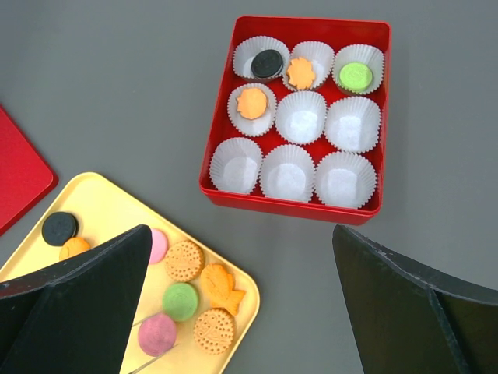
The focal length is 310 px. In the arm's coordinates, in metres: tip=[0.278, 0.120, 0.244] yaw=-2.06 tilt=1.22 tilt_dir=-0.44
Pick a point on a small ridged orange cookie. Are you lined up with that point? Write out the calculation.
Small ridged orange cookie: pixel (184, 257)
Going straight down, the gripper lands at: (268, 272)
Gap right in the picture ≈ -0.100 m
Gap up in the picture ≈ 0.016 m
Picture right, in the arm's axes = (cos(yaw), sin(yaw)) = (cos(-2.06), sin(-2.06)) = (-0.470, -0.883)
Picture up, in the arm's axes = (-sin(yaw), cos(yaw)) = (0.883, -0.470)
Move = gap right × picture right + gap up × picture up = -0.100 × (-0.470, -0.883) + 0.016 × (0.883, -0.470) = (0.061, 0.081) m
Goal = tip + move = (0.278, 0.120) + (0.061, 0.081) = (0.339, 0.201) m
Distance to move = √(0.061² + 0.081²) = 0.101 m
Lined up (within 0.02 m)? 0.101 ≥ 0.02, so no
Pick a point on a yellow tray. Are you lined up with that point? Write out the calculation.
Yellow tray: pixel (104, 209)
Going straight down, the gripper lands at: (268, 272)
Gap right in the picture ≈ -0.219 m
Gap up in the picture ≈ 0.082 m
Picture right, in the arm's axes = (cos(yaw), sin(yaw)) = (cos(-2.06), sin(-2.06)) = (-0.470, -0.883)
Picture up, in the arm's axes = (-sin(yaw), cos(yaw)) = (0.883, -0.470)
Move = gap right × picture right + gap up × picture up = -0.219 × (-0.470, -0.883) + 0.082 × (0.883, -0.470) = (0.175, 0.155) m
Goal = tip + move = (0.278, 0.120) + (0.175, 0.155) = (0.453, 0.275) m
Distance to move = √(0.175² + 0.155²) = 0.234 m
Lined up (within 0.02 m)? 0.234 ≥ 0.02, so no
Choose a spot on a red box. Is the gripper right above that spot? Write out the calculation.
Red box: pixel (338, 33)
Going straight down, the gripper lands at: (268, 272)
Gap right in the picture ≈ 0.104 m
Gap up in the picture ≈ 0.306 m
Picture right, in the arm's axes = (cos(yaw), sin(yaw)) = (cos(-2.06), sin(-2.06)) = (-0.470, -0.883)
Picture up, in the arm's axes = (-sin(yaw), cos(yaw)) = (0.883, -0.470)
Move = gap right × picture right + gap up × picture up = 0.104 × (-0.470, -0.883) + 0.306 × (0.883, -0.470) = (0.221, -0.236) m
Goal = tip + move = (0.278, 0.120) + (0.221, -0.236) = (0.499, -0.116) m
Distance to move = √(0.221² + (-0.236)²) = 0.323 m
Lined up (within 0.02 m)? 0.323 ≥ 0.02, so no
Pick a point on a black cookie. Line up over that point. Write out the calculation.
Black cookie: pixel (59, 227)
Going straight down, the gripper lands at: (268, 272)
Gap right in the picture ≈ -0.273 m
Gap up in the picture ≈ 0.056 m
Picture right, in the arm's axes = (cos(yaw), sin(yaw)) = (cos(-2.06), sin(-2.06)) = (-0.470, -0.883)
Picture up, in the arm's axes = (-sin(yaw), cos(yaw)) = (0.883, -0.470)
Move = gap right × picture right + gap up × picture up = -0.273 × (-0.470, -0.883) + 0.056 × (0.883, -0.470) = (0.178, 0.215) m
Goal = tip + move = (0.278, 0.120) + (0.178, 0.215) = (0.456, 0.335) m
Distance to move = √(0.178² + 0.215²) = 0.279 m
Lined up already (within 0.02 m)? 0.279 ≥ 0.02, so no
